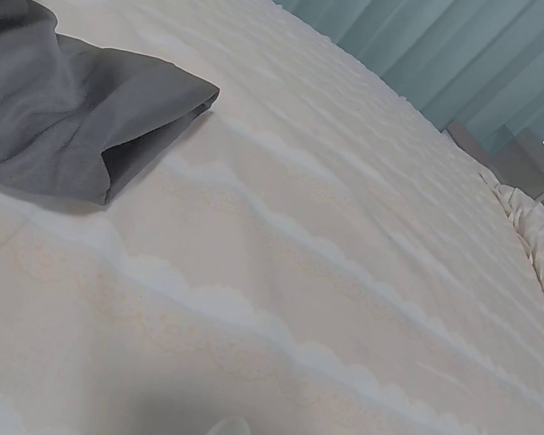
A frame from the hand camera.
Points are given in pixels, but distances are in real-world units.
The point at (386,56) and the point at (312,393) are 132.0 cm apart.
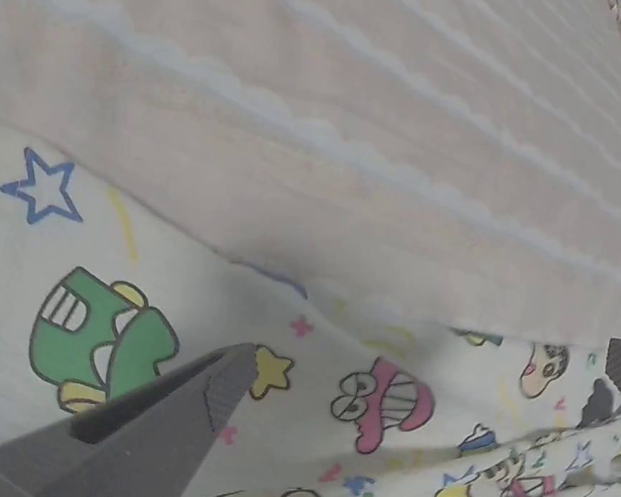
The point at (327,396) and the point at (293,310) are 3.9 cm apart.
